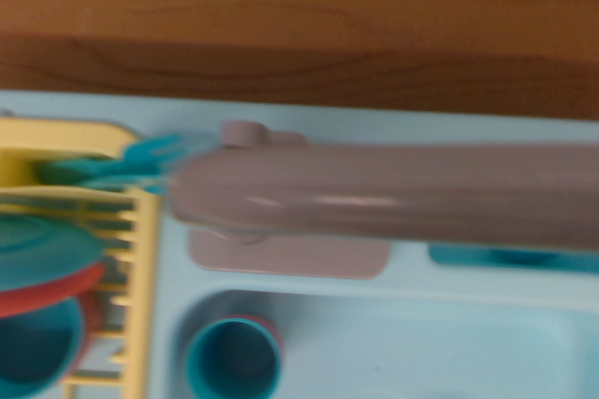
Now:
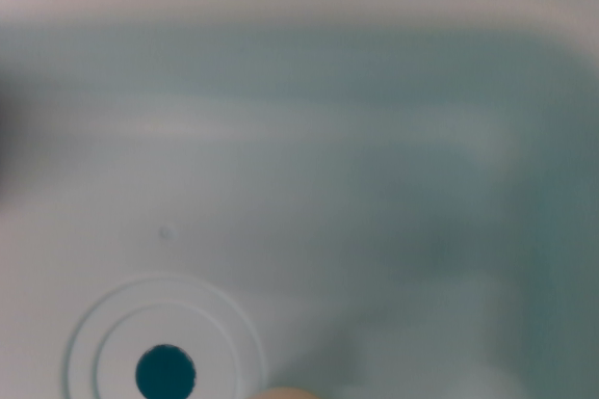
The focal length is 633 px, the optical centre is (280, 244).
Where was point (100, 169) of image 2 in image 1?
[345, 330]
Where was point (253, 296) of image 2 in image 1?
out of view
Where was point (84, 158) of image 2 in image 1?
[337, 323]
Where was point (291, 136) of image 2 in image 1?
[453, 319]
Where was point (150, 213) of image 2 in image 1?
[371, 356]
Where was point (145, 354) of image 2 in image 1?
out of view
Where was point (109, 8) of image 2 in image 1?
[409, 297]
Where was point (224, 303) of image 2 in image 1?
out of view
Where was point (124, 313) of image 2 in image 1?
out of view
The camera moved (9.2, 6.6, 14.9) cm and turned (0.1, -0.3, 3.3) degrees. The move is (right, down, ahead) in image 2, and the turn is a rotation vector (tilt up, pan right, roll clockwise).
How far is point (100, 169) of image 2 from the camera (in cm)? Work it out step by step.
Same point in image 1: (345, 330)
Lens distortion: small
Without the rotation = (345, 330) rotated by (-0.1, 0.3, -3.3) degrees = (353, 327)
Parallax in x = 353 - 100 = 253 px
Pixels from centre = 353 - 280 = 73 px
Depth = (focal length × move right - pixels from centre × move ahead) / parallax = (633 × 9.2 - 73 × 14.9) / 253 = (5823.6 - 1087.7) / 253 = 4735.9 / 253 = 18.7 cm
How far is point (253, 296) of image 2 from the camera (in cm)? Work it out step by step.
Same point in image 1: out of view, so can't triangulate
Depth by eye ≈ 18.6 cm
